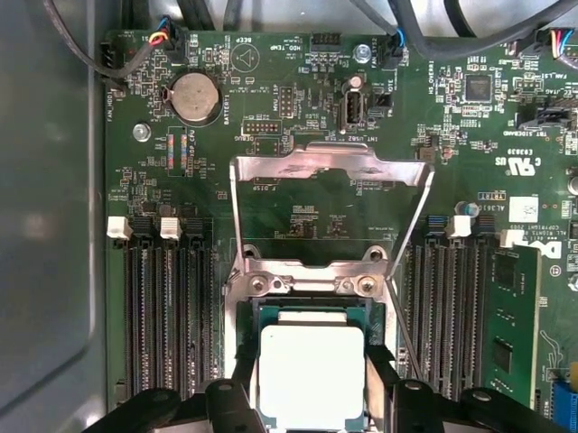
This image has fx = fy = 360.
How far apart, point to point, are the socket @ [307, 284] and the cpu @ [312, 374]?
It's about 3.6 cm.
From where this photo was taken, how far away is the spot at pixel [512, 319]?
I'd estimate 13.9 cm.
If I'm looking through this camera, how far away is the spot at pixel [69, 323]?
13.5 cm.
How far from the camera would you say the socket @ [307, 284] is?
Around 15.2 cm.
please estimate depth for the cpu @ [312, 374]
14.3 cm from the camera.
